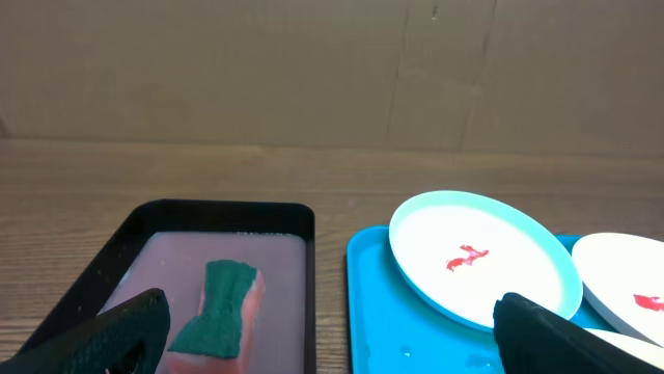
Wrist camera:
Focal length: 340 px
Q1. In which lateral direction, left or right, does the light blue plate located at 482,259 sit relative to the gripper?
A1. right

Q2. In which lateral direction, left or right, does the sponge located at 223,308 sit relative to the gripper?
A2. left

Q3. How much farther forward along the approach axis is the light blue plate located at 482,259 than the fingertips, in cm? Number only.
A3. 21.3

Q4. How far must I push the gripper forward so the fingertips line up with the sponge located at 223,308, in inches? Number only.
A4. 4.8

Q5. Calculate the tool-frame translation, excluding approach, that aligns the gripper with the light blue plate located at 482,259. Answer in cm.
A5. right 15.7, then down 14.9

